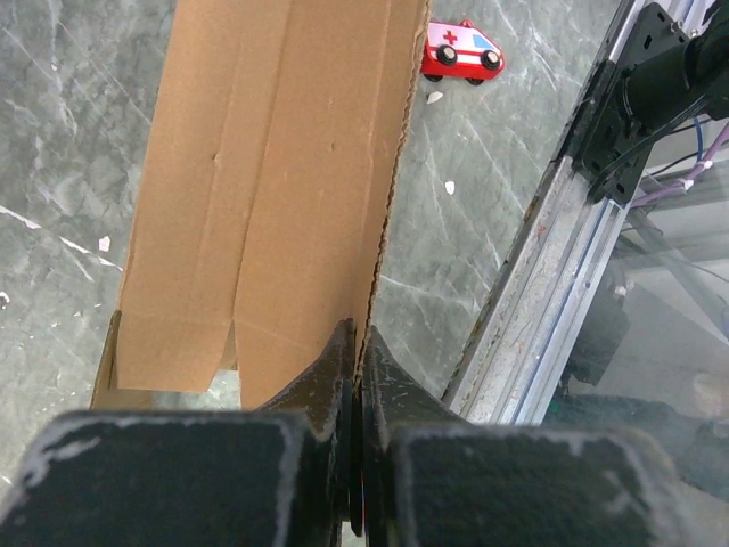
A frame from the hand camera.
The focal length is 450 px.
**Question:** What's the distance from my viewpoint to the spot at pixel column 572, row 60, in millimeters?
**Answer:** It's roughly 402 mm from the lens.

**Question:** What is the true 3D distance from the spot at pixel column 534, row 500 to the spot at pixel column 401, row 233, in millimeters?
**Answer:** Roughly 303 mm.

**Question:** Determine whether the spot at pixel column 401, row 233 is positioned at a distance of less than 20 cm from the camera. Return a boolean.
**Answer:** False

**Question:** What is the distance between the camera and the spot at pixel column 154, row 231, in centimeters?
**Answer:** Close to 25.4 cm.

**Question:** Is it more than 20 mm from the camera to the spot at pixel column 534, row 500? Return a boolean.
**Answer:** True

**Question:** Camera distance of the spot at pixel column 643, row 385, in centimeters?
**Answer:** Its depth is about 42.5 cm.

